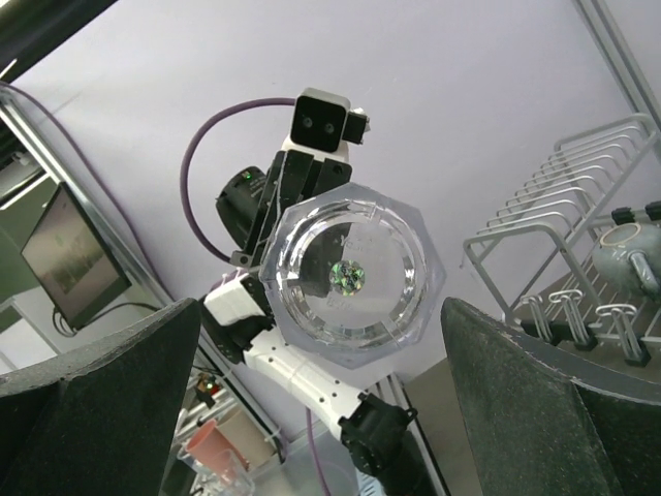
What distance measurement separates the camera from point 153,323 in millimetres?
112

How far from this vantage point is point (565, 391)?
74mm

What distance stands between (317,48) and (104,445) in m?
0.803

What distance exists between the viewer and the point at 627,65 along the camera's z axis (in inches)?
30.77

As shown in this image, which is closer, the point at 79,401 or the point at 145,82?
the point at 79,401

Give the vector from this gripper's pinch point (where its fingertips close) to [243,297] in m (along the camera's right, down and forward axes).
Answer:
(-0.103, 0.036, 0.348)

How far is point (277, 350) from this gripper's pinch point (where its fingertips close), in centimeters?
50.2

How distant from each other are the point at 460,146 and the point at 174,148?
0.568 m

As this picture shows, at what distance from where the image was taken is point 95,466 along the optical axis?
0.082m

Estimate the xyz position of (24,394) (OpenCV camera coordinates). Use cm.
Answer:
(-5.0, 2.3, 6.5)

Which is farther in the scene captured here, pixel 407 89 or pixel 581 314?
pixel 407 89

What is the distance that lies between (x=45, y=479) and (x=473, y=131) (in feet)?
2.830

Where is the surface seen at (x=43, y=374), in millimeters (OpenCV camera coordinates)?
(-56, 24, 78)

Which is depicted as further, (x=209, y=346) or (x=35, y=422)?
(x=209, y=346)

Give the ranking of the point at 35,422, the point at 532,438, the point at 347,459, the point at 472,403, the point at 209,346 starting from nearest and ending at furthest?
the point at 35,422
the point at 532,438
the point at 472,403
the point at 347,459
the point at 209,346

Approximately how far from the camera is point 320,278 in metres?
0.144

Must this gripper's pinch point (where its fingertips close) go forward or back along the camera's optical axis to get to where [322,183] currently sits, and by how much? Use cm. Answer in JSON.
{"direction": "forward", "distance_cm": 14.7}

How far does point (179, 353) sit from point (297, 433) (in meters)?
0.870

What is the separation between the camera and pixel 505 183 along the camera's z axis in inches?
32.88

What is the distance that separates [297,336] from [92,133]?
81.8 cm

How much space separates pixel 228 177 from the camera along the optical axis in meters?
0.800

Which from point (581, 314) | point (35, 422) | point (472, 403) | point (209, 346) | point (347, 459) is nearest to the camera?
point (35, 422)

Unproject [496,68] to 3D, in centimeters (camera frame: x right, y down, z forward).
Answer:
(32.6, -35.9, 78.9)

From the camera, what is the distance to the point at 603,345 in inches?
20.61

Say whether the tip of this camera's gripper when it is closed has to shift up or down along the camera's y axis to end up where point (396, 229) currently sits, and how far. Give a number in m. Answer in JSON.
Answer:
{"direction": "up", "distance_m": 0.028}

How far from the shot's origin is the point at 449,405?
696 mm

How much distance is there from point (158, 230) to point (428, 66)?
624mm
